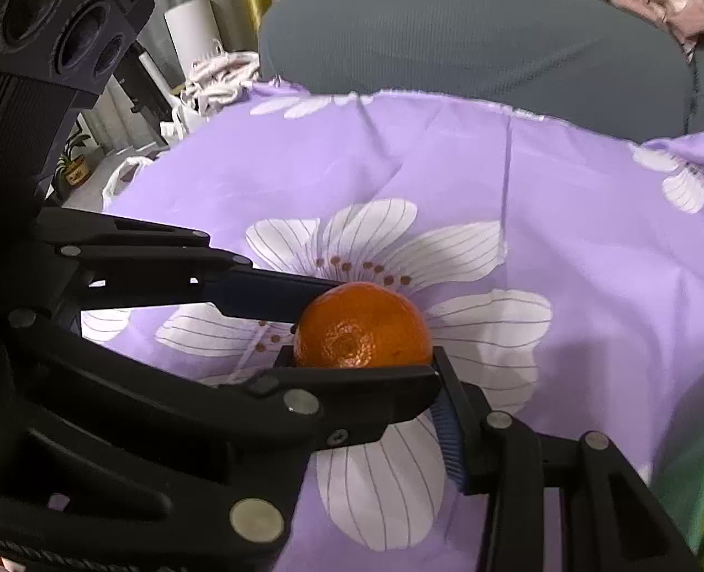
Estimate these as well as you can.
### I'd like the distance from the camera to the surface at <543, 58>. Answer in centimetres.
Roughly 32.9 centimeters.

### From the camera, how far is the surface at <510, 278>? Answer in centimetres.
Roughly 18.1 centimeters.

### Camera-wise, the surface at <273, 300> or the surface at <280, 61>, which is closer?
The surface at <273, 300>, it seems.

### Guess how far the surface at <459, 88> is from the lens. Answer in centimetres.
Close to 41.8 centimeters.

### Give the depth of the surface at <339, 78> relative to the camera. Answer in centimetres.
Depth: 49.7 centimeters.

### I want to know how far the surface at <167, 48> is from the camera. Answer in centimetres.
The camera is 99.4 centimeters from the surface at <167, 48>.

### dist the surface at <280, 61> to the surface at <339, 78>? Answer in centimetres.
My estimate is 13.7 centimeters.

